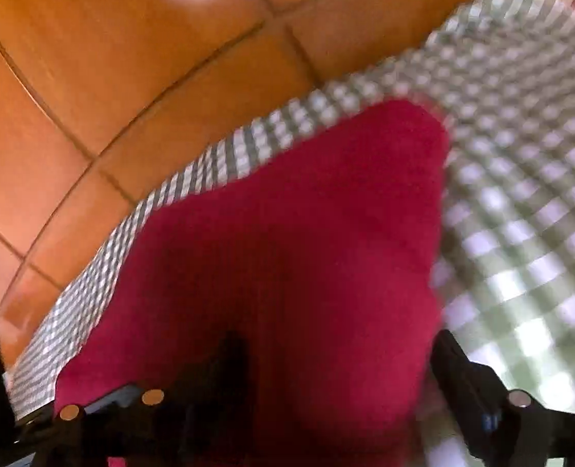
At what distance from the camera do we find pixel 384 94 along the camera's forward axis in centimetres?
28.5

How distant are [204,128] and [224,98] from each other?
2.50 inches

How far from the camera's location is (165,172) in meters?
0.550

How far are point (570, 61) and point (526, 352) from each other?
10.93 inches

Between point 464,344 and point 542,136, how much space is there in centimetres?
14.9

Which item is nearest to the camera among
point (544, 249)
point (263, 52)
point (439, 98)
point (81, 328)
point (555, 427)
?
point (555, 427)

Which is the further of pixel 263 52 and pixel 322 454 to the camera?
pixel 263 52

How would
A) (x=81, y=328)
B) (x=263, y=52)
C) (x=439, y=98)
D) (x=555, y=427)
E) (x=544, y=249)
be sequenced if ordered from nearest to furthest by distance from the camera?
(x=555, y=427), (x=544, y=249), (x=439, y=98), (x=81, y=328), (x=263, y=52)

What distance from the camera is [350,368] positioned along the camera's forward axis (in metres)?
0.088

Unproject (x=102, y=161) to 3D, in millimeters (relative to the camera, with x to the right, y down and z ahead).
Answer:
(-357, -140, 519)

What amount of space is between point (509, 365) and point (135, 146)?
0.593 meters

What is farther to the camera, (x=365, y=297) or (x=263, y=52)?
(x=263, y=52)

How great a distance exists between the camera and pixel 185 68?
43.8 centimetres

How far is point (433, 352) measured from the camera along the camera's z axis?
0.096 metres

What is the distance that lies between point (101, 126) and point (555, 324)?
0.635 metres

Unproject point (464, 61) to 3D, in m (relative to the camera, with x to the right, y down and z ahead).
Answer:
(0.171, -0.180, 0.247)

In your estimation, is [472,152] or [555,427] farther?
[472,152]

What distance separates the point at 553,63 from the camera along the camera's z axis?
177mm

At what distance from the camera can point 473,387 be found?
6.7cm

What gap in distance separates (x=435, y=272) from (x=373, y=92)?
23.5cm

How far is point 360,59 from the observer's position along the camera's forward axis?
0.450 meters

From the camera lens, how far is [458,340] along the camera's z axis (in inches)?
4.16

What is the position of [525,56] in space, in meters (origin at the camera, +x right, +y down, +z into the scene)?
(0.219, -0.179, 0.203)
